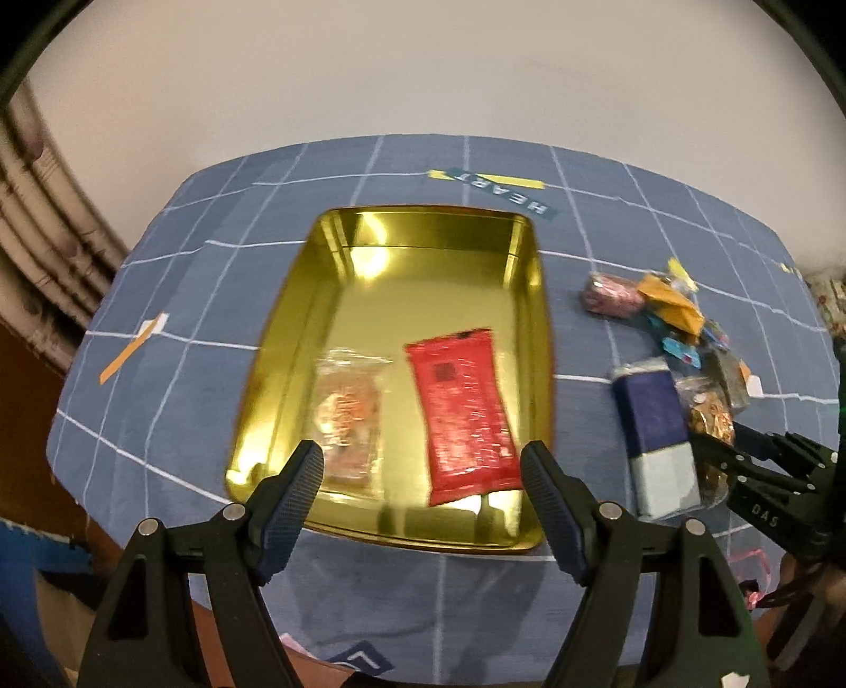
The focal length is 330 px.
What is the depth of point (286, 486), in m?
0.081
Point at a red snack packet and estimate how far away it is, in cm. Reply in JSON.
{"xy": [471, 445], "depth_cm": 18.8}
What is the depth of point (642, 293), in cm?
20.5
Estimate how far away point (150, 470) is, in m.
0.190
